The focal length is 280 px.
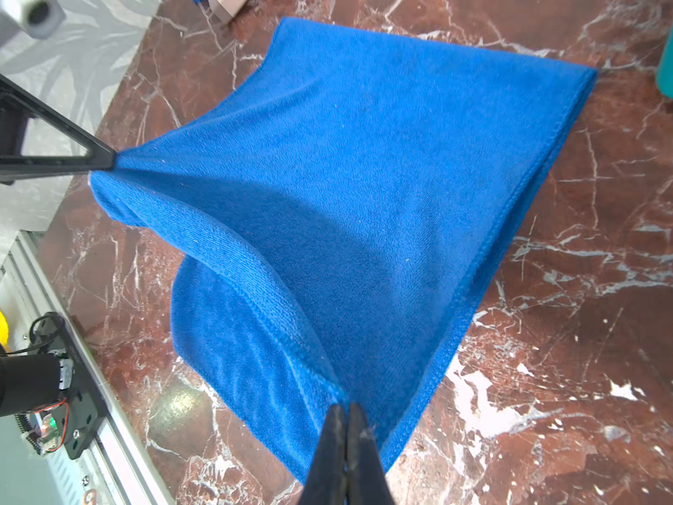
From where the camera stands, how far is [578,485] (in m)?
0.164

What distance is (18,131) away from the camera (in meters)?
0.211

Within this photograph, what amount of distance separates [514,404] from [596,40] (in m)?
0.246

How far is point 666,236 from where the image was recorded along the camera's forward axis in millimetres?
167

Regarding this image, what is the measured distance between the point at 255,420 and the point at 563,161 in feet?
1.020

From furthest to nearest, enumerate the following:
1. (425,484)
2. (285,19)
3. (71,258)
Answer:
(71,258)
(285,19)
(425,484)

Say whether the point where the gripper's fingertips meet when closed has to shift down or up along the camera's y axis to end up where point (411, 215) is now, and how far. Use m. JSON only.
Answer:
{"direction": "up", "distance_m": 0.077}

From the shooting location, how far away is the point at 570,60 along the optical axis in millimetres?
205

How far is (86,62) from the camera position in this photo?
0.500m

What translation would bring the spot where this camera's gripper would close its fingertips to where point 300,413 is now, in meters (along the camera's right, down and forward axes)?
(-0.031, 0.075, 0.144)

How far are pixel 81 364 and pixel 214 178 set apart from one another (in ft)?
1.070

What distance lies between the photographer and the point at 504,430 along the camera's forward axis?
0.183 meters

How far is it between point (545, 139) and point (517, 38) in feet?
0.289

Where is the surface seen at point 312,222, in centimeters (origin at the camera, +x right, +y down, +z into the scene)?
(-1.9, -2.2, 22.7)

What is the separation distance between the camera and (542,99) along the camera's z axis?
203mm

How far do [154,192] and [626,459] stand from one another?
1.085ft

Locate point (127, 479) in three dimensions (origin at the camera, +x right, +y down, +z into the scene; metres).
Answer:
(-0.228, 0.233, 0.314)

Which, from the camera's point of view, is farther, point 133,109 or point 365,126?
point 133,109

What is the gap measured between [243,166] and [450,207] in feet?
0.585

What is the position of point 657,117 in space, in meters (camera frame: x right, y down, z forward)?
(0.206, -0.081, 0.179)

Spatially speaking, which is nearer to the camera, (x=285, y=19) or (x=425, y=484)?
(x=425, y=484)

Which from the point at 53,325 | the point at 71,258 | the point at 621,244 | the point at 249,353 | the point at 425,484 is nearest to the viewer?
the point at 621,244

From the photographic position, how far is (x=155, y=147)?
246 millimetres

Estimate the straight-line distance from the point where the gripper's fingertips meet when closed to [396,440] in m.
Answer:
0.133

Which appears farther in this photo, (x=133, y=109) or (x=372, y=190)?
(x=133, y=109)

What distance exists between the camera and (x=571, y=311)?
0.180 m

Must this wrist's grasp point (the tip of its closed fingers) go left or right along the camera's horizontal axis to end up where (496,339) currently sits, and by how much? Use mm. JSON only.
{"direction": "right", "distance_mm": 110}
